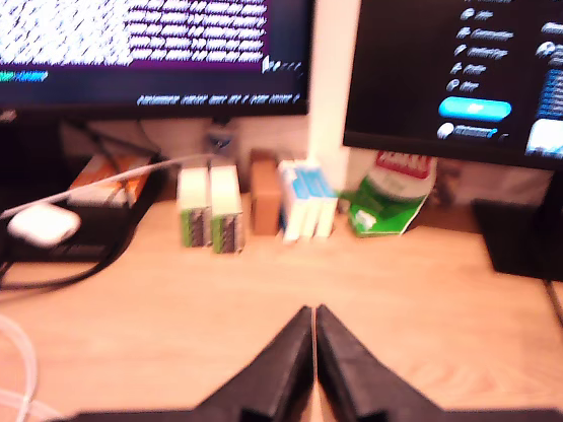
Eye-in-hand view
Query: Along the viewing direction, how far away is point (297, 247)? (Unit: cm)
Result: Its depth is about 57.0 cm.
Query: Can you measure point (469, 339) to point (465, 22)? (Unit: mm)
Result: Roughly 300 mm in a straight line.
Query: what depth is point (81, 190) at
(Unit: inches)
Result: Maybe 21.9 in.
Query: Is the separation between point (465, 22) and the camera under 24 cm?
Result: nope
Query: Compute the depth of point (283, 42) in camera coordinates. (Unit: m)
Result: Approximately 0.500 m.
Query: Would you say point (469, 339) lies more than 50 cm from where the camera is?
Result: nope
